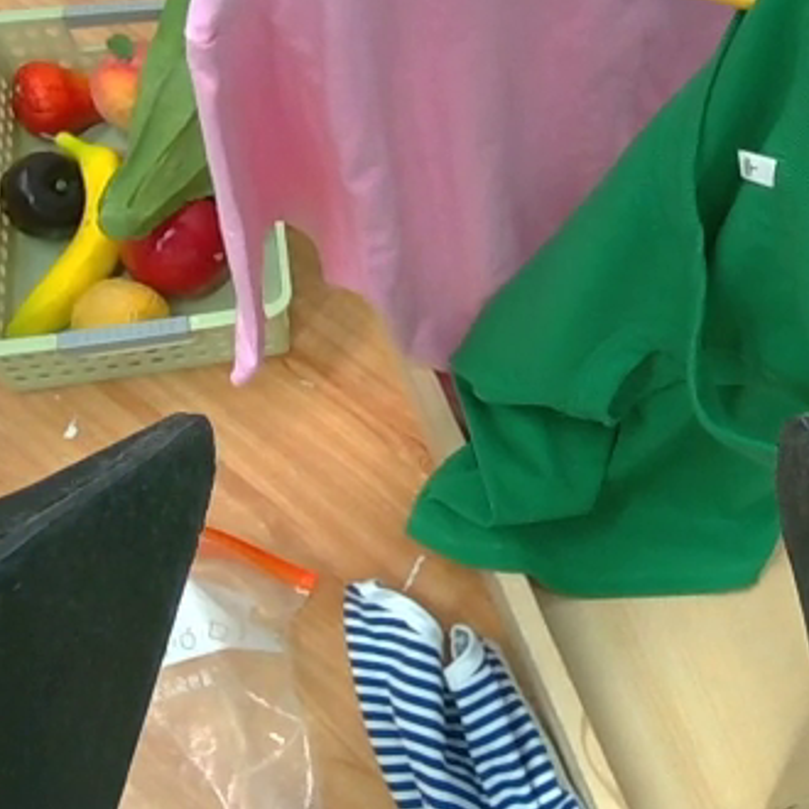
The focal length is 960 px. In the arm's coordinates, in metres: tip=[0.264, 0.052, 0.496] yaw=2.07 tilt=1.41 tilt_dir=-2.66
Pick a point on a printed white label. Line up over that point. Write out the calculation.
Printed white label: pixel (214, 619)
Going straight down, the gripper lands at: (421, 763)
Gap right in the image ≈ -0.115 m
Gap up in the image ≈ 0.061 m
Image right, in the arm's axes = (cos(yaw), sin(yaw)) = (cos(2.07), sin(2.07)) = (-0.479, 0.878)
Image up, in the arm's axes = (-sin(yaw), cos(yaw)) = (-0.878, -0.479)
Move = gap right * image right + gap up * image up = -0.115 * (-0.479, 0.878) + 0.061 * (-0.878, -0.479) = (0.002, -0.130) m
Target = tip + move = (0.264, 0.052) + (0.002, -0.130) = (0.266, -0.078) m
Distance to move = sqrt(0.002^2 + (-0.130)^2) = 0.130 m
Lined up already (within 0.02 m)? 0.130 >= 0.02, so no
